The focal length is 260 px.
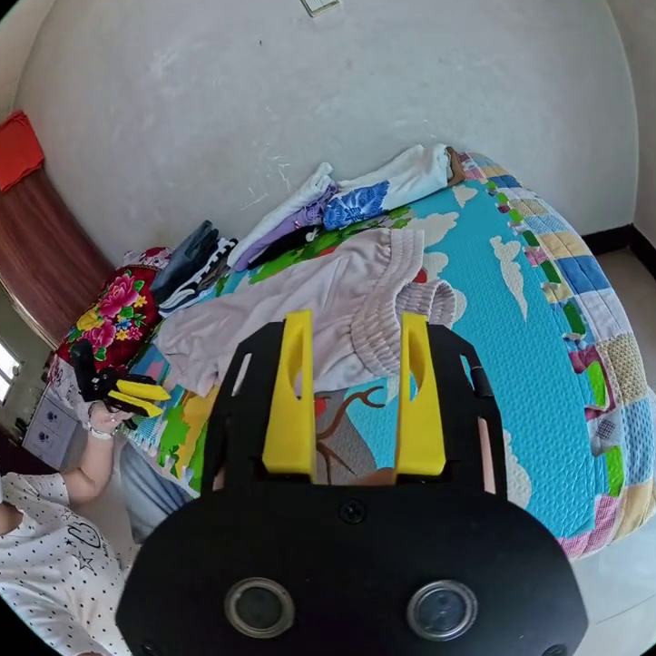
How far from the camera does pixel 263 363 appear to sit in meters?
0.09

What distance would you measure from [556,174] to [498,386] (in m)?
1.08

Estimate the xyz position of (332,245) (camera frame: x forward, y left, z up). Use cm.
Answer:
(65.0, -0.9, 21.6)

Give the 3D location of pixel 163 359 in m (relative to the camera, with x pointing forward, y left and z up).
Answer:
(0.787, 0.568, -0.113)

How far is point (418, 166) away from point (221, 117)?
0.79m

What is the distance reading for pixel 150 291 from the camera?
112.0 centimetres

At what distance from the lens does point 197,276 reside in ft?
3.12

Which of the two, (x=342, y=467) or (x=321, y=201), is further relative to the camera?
(x=321, y=201)

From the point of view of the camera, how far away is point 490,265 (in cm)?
31.5

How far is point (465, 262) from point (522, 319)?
14.2cm

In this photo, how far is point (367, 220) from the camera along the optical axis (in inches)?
26.21

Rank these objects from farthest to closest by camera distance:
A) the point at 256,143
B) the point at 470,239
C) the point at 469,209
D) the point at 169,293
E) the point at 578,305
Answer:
1. the point at 169,293
2. the point at 256,143
3. the point at 469,209
4. the point at 470,239
5. the point at 578,305

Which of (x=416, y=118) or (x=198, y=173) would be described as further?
(x=198, y=173)

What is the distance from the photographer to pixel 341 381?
0.975ft

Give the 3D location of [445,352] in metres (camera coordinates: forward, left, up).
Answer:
(0.088, -0.043, -0.009)

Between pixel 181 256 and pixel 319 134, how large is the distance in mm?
702

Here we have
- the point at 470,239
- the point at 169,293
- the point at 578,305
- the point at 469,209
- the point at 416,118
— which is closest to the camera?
the point at 578,305

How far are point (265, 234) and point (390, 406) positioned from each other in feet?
2.32

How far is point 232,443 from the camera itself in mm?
67

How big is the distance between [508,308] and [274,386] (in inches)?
11.68

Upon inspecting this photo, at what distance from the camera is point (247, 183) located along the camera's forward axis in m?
0.98

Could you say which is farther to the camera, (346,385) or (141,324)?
(141,324)

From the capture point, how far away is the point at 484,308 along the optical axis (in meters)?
0.28
